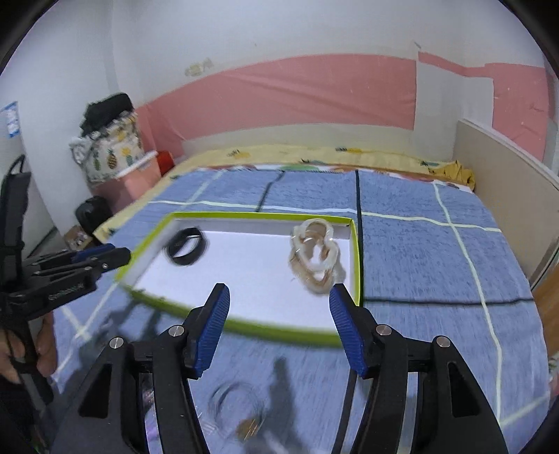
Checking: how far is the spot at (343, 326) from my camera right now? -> 9.0cm
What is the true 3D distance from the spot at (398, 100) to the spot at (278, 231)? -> 123.5cm
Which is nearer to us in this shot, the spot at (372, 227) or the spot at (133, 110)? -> the spot at (372, 227)
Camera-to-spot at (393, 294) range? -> 19.9cm
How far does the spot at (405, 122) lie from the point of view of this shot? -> 100.3cm
